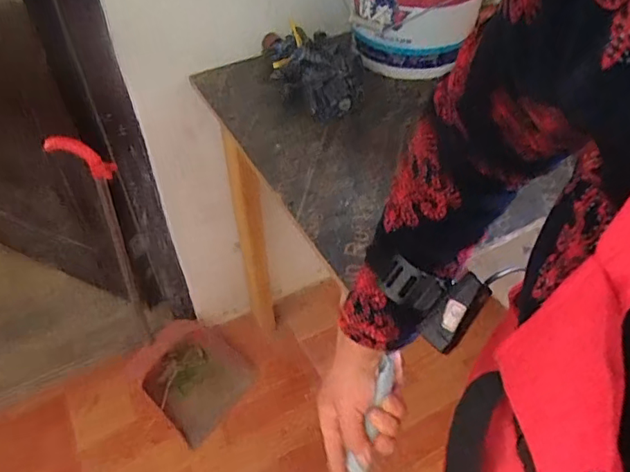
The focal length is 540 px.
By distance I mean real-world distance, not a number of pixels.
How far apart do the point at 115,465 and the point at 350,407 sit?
0.939 m

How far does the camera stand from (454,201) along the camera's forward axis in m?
0.437

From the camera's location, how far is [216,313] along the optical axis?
4.904 ft

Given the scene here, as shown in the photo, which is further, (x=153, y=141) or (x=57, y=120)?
(x=57, y=120)

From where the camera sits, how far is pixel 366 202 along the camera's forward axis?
75.8cm

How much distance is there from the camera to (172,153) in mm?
1153

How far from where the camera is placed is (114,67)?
0.918 metres

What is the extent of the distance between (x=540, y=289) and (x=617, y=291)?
3.43 inches

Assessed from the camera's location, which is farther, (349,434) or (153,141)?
(153,141)

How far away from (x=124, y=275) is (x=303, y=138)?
2.568 feet

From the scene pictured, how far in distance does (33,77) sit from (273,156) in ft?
2.019

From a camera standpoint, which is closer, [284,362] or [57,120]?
[57,120]

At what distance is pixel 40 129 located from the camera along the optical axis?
121.7 cm

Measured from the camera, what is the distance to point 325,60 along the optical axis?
0.886m

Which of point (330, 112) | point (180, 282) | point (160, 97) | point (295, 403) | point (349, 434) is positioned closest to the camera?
point (349, 434)

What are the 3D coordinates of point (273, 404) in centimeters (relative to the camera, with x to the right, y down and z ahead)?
(-10.1, 41.3, 132.5)

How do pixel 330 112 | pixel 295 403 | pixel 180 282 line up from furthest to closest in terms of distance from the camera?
pixel 180 282
pixel 295 403
pixel 330 112

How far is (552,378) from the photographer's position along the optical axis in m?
0.238

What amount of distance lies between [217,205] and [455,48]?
2.252ft

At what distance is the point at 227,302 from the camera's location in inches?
59.25

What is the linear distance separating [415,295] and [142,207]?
0.901m

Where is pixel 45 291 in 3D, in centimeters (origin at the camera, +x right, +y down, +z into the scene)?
(-77.8, 16.1, 156.2)

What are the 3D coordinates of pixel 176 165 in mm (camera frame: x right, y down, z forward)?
(-303, -154, 1187)
